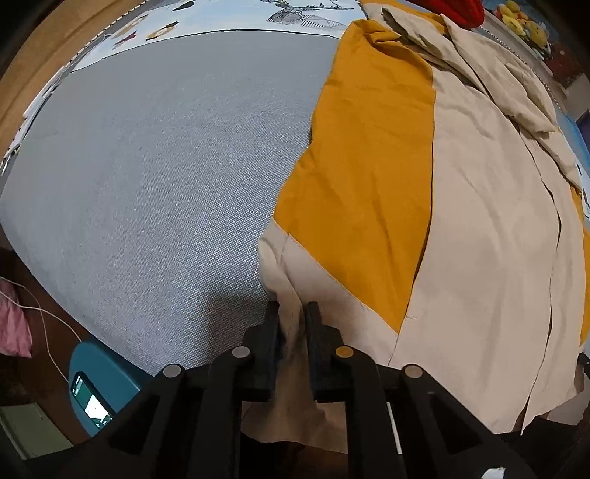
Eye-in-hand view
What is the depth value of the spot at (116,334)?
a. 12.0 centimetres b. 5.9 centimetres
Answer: a.
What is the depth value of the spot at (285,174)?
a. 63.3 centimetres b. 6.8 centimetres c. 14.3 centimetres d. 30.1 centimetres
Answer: c.
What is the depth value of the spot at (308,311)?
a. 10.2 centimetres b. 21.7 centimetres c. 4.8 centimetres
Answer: a.
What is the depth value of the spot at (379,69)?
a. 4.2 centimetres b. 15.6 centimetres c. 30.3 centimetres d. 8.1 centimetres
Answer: b.
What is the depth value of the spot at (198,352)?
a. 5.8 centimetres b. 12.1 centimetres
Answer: b.
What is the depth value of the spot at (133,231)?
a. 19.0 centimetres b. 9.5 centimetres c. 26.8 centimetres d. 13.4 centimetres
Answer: d.
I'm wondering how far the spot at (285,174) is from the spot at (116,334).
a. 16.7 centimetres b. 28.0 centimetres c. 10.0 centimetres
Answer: a.
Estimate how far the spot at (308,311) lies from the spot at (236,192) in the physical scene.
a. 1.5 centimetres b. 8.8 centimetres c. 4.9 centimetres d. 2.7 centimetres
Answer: b.
